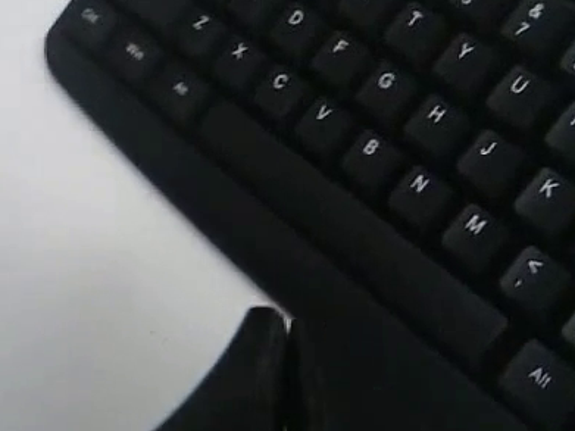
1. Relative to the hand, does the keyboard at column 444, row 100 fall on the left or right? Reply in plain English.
Right, no doubt.
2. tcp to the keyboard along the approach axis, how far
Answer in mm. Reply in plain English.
That'd be 106 millimeters.
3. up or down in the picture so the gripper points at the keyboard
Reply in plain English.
Camera frame says up.
